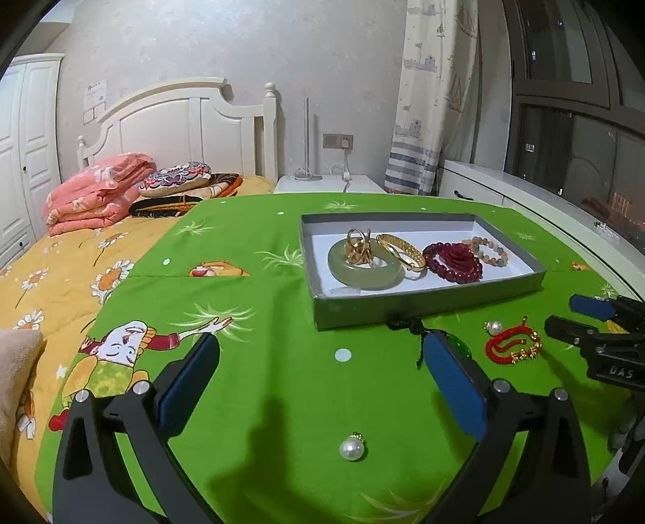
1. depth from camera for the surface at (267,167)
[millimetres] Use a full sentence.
Looking through the camera, the surface at (267,167) is about 1332 mm away.
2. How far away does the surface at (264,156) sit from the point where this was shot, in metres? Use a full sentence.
Looking through the camera, the surface at (264,156) is about 1.303 m away.
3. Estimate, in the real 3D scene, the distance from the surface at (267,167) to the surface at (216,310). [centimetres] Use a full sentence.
The direct distance between the surface at (267,167) and the surface at (216,310) works out to 129.2 cm.
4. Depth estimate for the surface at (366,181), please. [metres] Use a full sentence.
Seen from the camera, the surface at (366,181) lies at a depth of 1.268 m.
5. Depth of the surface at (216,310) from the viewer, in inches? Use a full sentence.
From the lens, the surface at (216,310) is about 8.2 in away.
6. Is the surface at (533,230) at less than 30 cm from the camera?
No.
